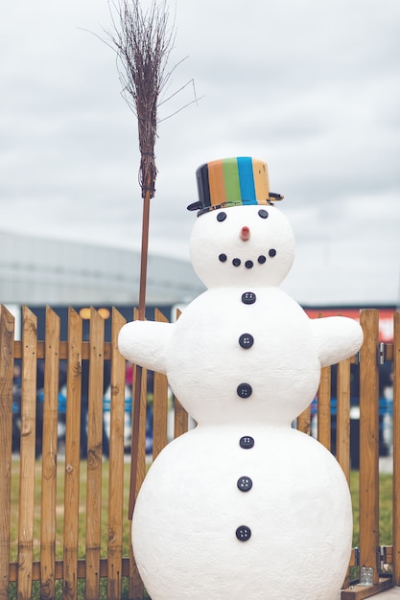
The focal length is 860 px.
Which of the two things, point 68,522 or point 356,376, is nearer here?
point 68,522

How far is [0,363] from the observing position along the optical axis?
206 inches

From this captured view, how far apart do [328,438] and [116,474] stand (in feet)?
4.57

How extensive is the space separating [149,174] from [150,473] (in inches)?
61.3

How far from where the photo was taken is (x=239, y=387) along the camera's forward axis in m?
4.16

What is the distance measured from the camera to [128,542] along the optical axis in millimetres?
7746

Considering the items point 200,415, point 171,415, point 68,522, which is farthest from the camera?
point 171,415

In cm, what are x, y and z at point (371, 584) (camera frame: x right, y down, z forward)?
(112, 186, 563)

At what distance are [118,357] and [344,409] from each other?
5.05 feet

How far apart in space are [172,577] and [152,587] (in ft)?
0.65

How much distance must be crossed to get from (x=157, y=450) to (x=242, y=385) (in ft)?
4.63

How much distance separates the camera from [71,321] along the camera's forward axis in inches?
209

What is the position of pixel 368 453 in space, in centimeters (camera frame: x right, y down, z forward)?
(112, 102, 571)

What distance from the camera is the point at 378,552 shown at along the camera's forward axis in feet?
18.8

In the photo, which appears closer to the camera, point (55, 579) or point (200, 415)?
point (200, 415)

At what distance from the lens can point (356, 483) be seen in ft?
35.2

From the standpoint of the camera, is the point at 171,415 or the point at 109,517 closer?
the point at 109,517

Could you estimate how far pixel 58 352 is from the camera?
17.4 feet

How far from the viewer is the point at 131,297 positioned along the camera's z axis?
33906mm

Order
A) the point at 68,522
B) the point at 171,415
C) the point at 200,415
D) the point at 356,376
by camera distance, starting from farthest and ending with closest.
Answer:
1. the point at 171,415
2. the point at 356,376
3. the point at 68,522
4. the point at 200,415

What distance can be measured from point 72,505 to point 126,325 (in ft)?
4.66

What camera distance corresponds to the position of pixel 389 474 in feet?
41.0

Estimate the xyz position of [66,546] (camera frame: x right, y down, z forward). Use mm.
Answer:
(-820, 1519, 5309)
